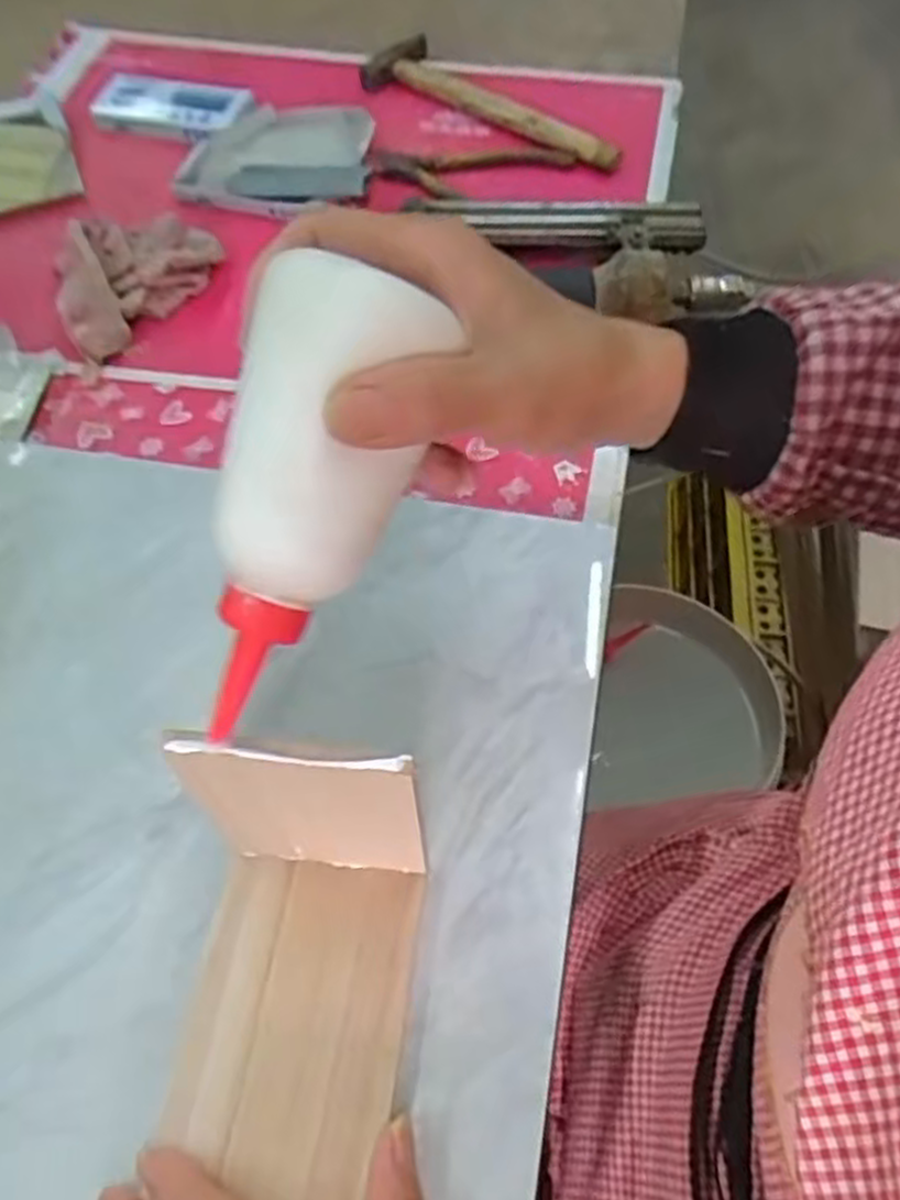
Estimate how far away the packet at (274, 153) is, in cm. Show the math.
Edges: (173, 178), (368, 173)
True size ≈ 15.3 cm
Size in the image = √((368 - 173)² + (178 - 173)²) = 195 px
Focal length ≈ 880 px
Distance = focal length × true size / size in the image = 880 × 15.3 / 195 = 69.0 cm
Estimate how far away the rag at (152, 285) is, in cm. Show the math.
Edges: (57, 258), (224, 258)
True size ≈ 11.8 cm
Size in the image = 224 - 57 = 167 px
Distance = focal length × true size / size in the image = 880 × 11.8 / 167 = 62.2 cm
